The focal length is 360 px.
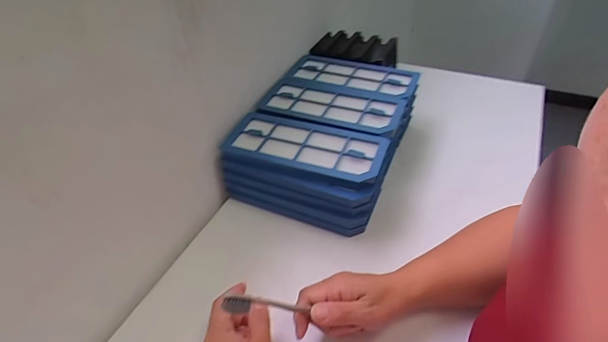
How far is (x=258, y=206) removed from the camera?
20.26 inches

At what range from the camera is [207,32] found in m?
0.738

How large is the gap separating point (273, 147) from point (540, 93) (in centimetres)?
54.1

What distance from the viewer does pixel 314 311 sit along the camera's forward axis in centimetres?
32.8

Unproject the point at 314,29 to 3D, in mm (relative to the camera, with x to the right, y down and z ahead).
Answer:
(21, -279, 705)

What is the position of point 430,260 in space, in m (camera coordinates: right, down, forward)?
(0.134, 0.095, 0.380)

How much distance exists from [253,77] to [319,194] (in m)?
0.550

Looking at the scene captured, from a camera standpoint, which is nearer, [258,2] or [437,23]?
[258,2]

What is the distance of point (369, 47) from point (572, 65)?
0.677 meters

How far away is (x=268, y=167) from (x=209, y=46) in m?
0.454

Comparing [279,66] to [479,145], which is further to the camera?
[279,66]

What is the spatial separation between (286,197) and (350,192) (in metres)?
0.092

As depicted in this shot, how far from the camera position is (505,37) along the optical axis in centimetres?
84.8

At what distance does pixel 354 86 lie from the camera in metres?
0.558

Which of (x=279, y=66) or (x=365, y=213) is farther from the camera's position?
(x=279, y=66)

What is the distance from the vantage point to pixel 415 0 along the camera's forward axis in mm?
666

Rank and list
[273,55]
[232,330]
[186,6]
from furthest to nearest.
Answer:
[273,55] → [186,6] → [232,330]

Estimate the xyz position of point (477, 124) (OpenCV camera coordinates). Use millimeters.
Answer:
(329, -88, 679)

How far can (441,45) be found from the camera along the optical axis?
80.5cm

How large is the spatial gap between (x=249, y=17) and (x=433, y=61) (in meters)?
0.442

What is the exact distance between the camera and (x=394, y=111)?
0.506 metres

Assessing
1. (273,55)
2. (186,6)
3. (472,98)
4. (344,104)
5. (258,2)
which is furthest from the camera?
(273,55)

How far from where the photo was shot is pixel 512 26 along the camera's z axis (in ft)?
2.723
